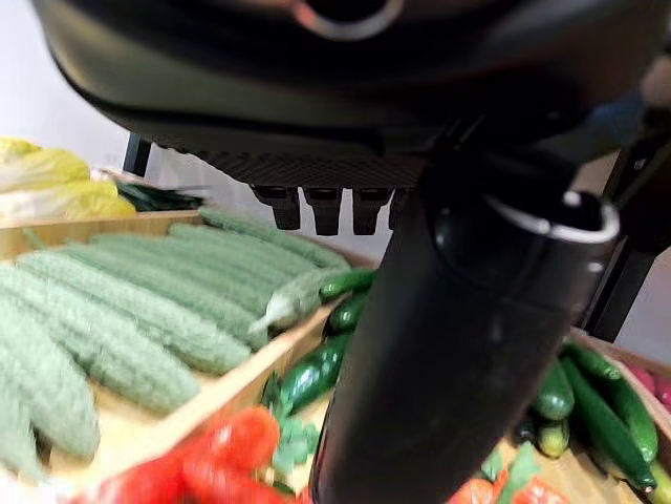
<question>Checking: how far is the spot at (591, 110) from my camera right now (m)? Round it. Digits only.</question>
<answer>0.05</answer>
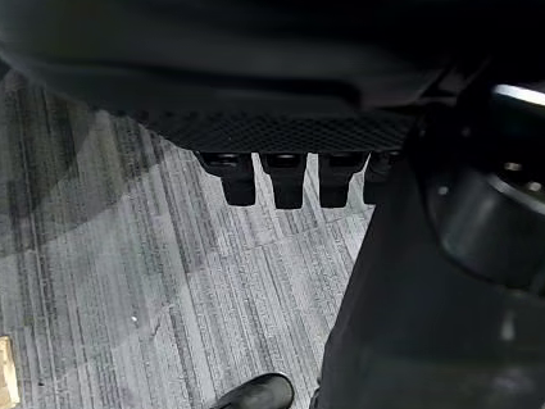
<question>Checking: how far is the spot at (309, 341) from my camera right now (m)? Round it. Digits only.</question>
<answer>0.59</answer>
